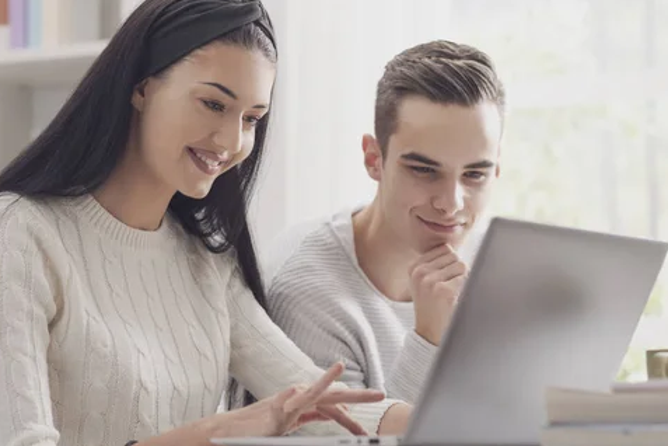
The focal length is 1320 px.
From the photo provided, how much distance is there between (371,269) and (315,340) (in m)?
0.19

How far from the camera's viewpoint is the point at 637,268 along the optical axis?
1.12 meters

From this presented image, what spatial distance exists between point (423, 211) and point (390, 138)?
15 cm

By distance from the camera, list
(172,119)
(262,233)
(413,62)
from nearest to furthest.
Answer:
(172,119)
(413,62)
(262,233)

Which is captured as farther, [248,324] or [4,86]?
[4,86]

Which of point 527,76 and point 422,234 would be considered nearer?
point 422,234

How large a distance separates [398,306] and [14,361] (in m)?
0.79

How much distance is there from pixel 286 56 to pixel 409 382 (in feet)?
3.49

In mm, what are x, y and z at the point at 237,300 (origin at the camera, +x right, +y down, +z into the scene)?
(-149, 120, 2029)

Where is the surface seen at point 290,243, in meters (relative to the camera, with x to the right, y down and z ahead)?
(-0.07, 0.03, 2.25)

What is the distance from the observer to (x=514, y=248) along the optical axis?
948mm

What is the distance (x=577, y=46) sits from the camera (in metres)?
3.08

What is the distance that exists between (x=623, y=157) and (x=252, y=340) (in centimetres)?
137

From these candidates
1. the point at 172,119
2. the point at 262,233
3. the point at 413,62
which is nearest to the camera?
the point at 172,119

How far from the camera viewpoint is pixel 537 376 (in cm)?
105

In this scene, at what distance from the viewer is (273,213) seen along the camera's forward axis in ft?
9.15

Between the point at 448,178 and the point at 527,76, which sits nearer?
the point at 448,178

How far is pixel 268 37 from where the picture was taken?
1882 mm

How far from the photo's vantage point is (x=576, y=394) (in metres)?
0.83

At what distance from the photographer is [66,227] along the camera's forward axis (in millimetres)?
1793

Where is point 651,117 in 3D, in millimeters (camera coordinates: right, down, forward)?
(725, -241, 3008)

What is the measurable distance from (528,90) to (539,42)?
12cm

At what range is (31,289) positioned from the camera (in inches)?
65.2
